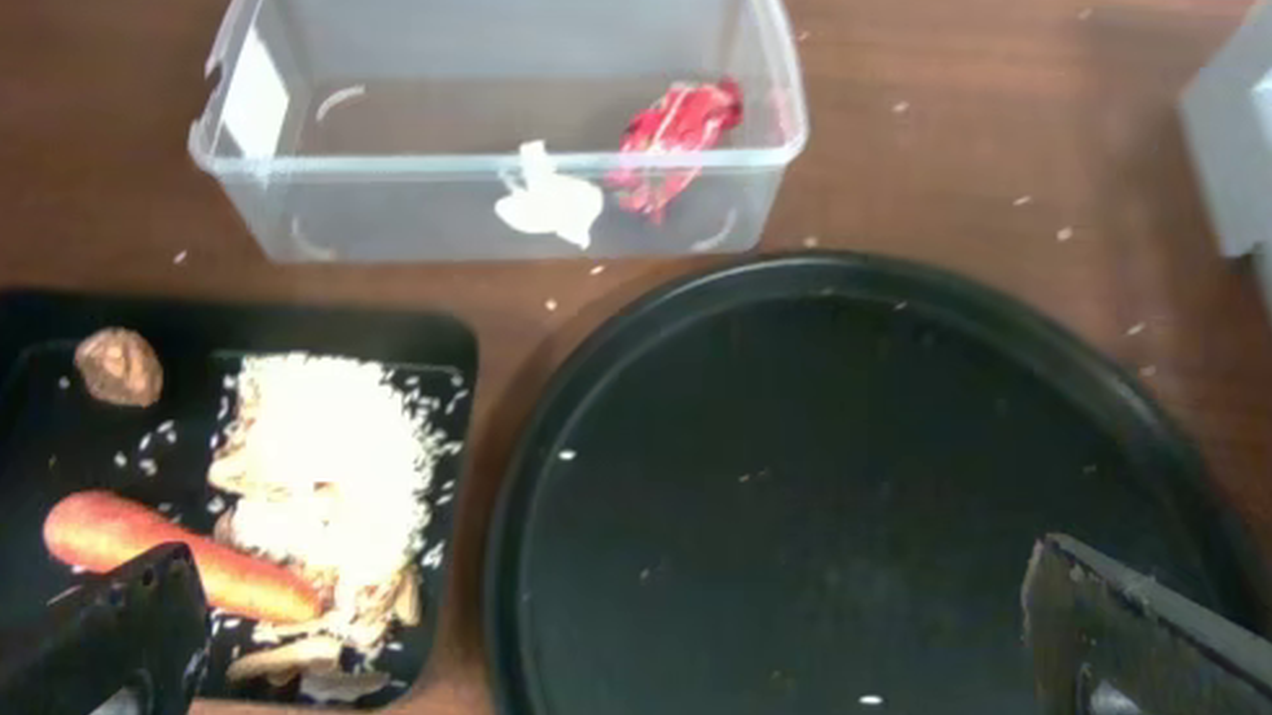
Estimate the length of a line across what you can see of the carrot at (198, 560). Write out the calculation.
True span ~ 12.6 cm
Edge pixels: (47, 515), (320, 597)
Apparent span = sqrt((320 - 47)**2 + (597 - 515)**2) = 285 px
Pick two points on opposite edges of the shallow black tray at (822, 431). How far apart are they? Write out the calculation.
True span ~ 34.9 cm
Edge pixels: (500, 503), (1212, 499)
Apparent span = sqrt((1212 - 500)**2 + (503 - 499)**2) = 712 px
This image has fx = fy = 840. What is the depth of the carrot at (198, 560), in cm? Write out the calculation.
Distance = focal length * true span / apparent span = 840 * 12.6 / 285 = 37.1 cm
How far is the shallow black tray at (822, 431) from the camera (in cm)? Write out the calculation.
Distance = focal length * true span / apparent span = 840 * 34.9 / 712 = 41.2 cm
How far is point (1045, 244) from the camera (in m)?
0.522
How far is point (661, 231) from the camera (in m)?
0.482
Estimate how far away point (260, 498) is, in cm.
39.5
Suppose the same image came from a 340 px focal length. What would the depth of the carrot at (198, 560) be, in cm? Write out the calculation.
Distance = focal length * true span / apparent span = 340 * 12.6 / 285 = 15.0 cm
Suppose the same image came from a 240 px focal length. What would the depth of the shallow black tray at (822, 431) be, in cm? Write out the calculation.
Distance = focal length * true span / apparent span = 240 * 34.9 / 712 = 11.8 cm
